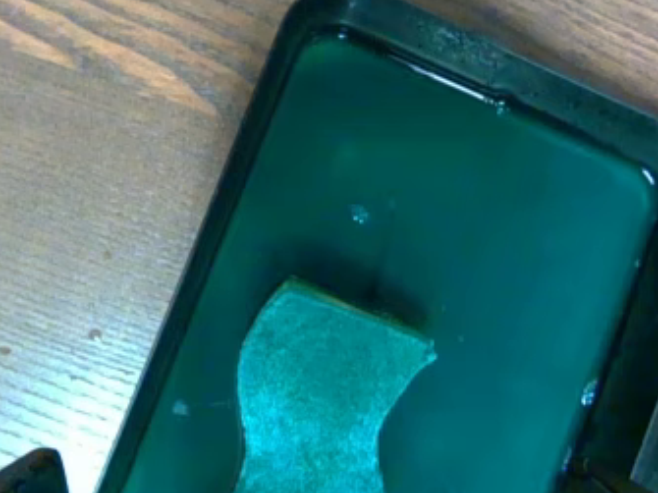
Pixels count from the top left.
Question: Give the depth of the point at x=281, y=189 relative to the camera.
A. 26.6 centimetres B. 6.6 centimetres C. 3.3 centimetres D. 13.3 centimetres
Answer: A. 26.6 centimetres

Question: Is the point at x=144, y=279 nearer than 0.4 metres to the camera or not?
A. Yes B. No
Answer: A. Yes

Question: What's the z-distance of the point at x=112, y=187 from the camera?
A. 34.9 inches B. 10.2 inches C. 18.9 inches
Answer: B. 10.2 inches

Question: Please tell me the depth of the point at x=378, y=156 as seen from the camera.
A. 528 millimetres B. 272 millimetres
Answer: B. 272 millimetres

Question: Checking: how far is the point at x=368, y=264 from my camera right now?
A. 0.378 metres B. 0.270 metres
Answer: B. 0.270 metres

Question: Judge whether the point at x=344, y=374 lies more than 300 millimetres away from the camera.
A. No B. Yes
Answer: A. No

